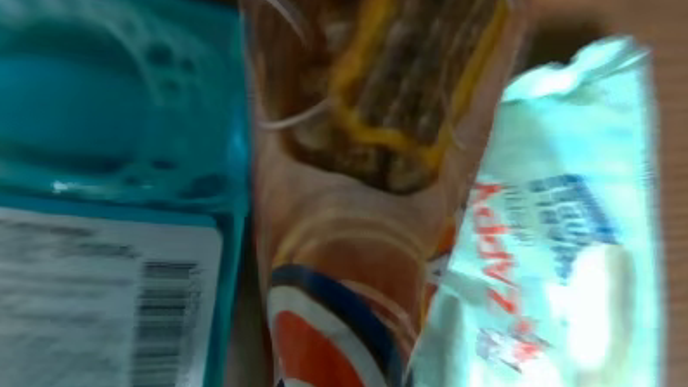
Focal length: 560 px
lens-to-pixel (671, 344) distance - 175 millimeters
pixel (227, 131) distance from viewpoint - 94 millimeters
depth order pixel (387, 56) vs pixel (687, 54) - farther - pixel (687, 54)
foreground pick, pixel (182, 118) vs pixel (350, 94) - pixel (350, 94)
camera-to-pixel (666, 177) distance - 164 millimeters
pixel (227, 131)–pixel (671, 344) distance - 156 millimeters
